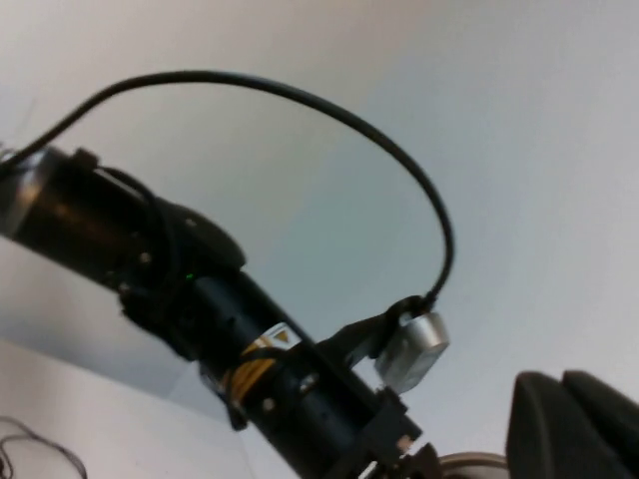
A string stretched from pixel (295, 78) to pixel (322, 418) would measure 63 centimeters.
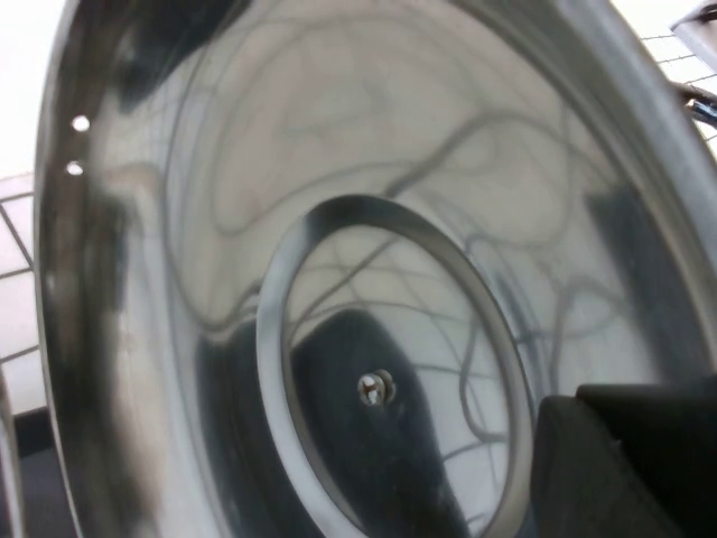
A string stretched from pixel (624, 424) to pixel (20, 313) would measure 32 centimeters.
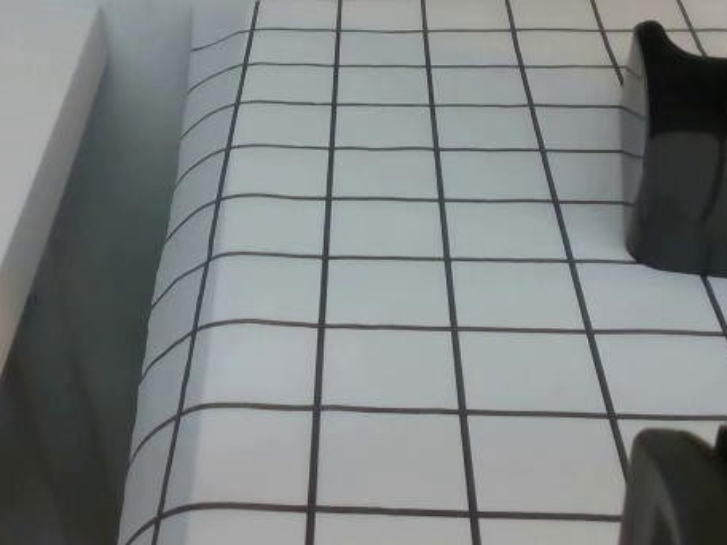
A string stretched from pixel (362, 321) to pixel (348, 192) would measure 8 centimeters.
